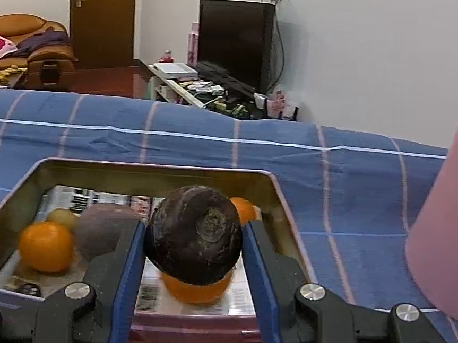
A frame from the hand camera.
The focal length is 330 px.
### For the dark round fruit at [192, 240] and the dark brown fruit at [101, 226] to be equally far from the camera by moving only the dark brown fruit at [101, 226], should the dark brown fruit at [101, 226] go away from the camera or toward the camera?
Toward the camera

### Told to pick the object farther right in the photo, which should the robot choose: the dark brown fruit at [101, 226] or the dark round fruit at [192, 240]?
The dark round fruit

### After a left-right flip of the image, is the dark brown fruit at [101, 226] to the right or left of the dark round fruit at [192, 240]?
Right

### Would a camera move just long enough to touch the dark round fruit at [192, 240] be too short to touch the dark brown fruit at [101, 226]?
Yes

